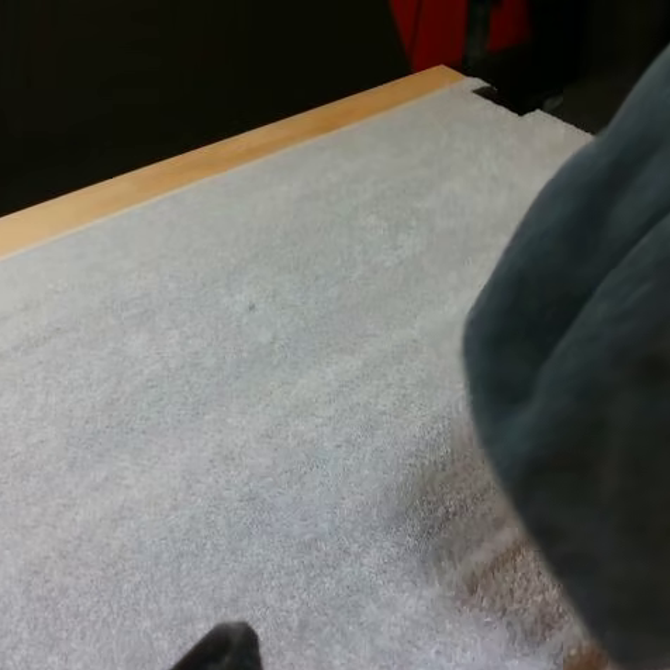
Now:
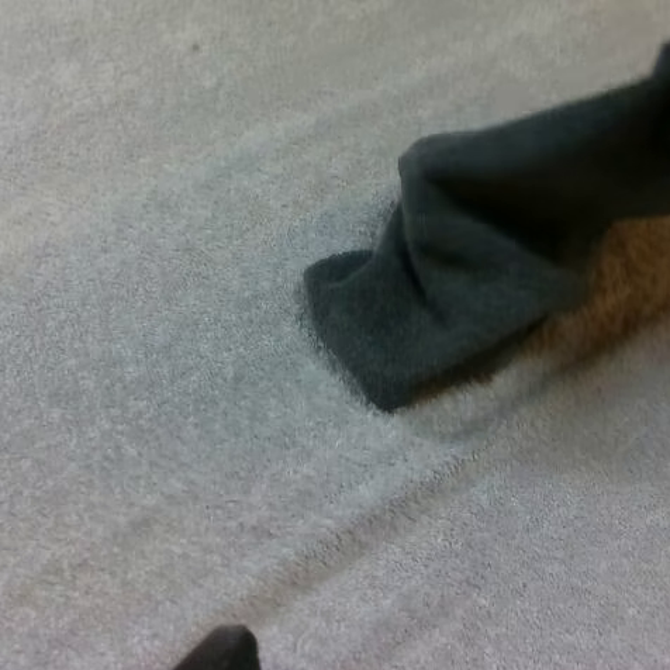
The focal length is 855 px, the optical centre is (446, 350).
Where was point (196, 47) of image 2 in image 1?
[252, 306]
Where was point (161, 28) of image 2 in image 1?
[220, 293]
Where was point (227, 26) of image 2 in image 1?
[278, 284]
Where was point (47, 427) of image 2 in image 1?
out of view
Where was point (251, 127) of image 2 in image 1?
[304, 374]
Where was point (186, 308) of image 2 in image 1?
[251, 558]
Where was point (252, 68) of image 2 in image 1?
[303, 320]
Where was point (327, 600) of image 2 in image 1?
out of view
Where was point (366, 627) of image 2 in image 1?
out of view
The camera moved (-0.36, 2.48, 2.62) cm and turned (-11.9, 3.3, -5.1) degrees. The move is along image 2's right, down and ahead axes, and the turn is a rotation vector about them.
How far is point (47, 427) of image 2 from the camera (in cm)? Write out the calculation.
In image 1: out of view, so can't triangulate
Depth by eye ~ 38.4 cm
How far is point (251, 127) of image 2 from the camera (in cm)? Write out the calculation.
In image 1: (304, 374)
Lens distortion: small
With the camera's turn undone = (304, 374) rotated by (11.9, -3.3, 5.1) degrees = (256, 179)
Disparity in y = 179 - 127 = 52 px
Pixels from centre = 179 - 350 = -171 px
Depth = (focal length * move down - pixels from centre * move ahead) / disparity = (855 * 2.48 - (-171) * 2.62) / 52 = (2120.4 - (-448.02)) / 52 = 2568.42 / 52 = 49.4 cm
